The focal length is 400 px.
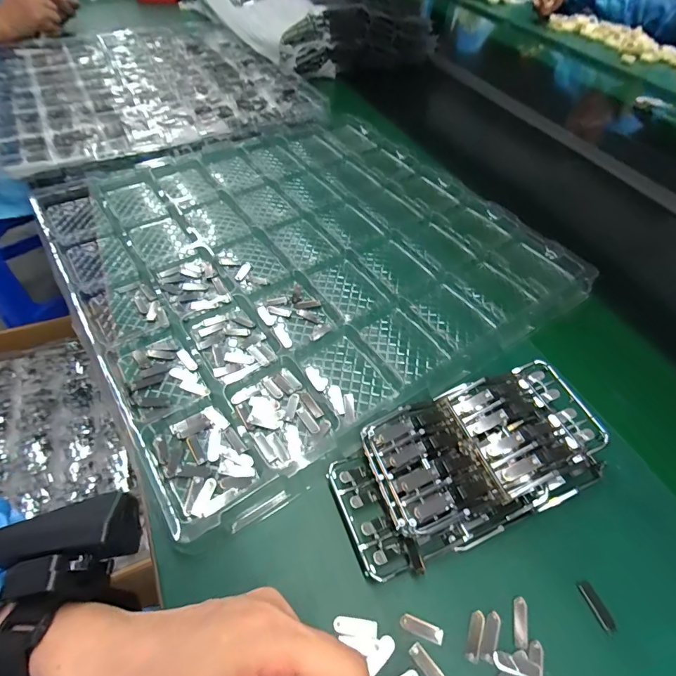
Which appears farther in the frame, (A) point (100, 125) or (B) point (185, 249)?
(A) point (100, 125)

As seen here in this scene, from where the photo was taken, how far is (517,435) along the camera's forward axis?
0.989 feet

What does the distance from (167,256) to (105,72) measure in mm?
520

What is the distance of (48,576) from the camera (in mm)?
186

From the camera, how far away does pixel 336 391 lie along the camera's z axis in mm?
365

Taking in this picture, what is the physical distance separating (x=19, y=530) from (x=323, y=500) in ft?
0.61

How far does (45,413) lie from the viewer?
0.77 meters

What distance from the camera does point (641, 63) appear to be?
3.431ft

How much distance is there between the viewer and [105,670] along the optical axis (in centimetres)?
16.4

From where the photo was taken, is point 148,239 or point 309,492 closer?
point 309,492

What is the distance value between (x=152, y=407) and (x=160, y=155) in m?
0.41

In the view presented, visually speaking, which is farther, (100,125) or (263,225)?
(100,125)

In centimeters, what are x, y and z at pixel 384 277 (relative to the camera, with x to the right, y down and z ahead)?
(5.5, -7.0, 46.3)

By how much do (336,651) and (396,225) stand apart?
0.46 m

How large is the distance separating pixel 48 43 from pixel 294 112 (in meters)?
0.55

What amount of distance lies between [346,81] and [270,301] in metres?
0.77

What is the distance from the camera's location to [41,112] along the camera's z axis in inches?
25.27

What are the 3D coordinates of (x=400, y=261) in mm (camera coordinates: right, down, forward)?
(76, -93, 484)

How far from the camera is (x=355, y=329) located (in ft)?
1.34

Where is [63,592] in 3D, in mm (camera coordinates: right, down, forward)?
(-133, 123, 192)

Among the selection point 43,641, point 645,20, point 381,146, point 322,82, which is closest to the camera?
point 43,641

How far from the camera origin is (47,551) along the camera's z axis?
0.645ft

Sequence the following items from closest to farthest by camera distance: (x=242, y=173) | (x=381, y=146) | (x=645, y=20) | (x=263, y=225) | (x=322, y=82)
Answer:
1. (x=263, y=225)
2. (x=242, y=173)
3. (x=381, y=146)
4. (x=322, y=82)
5. (x=645, y=20)
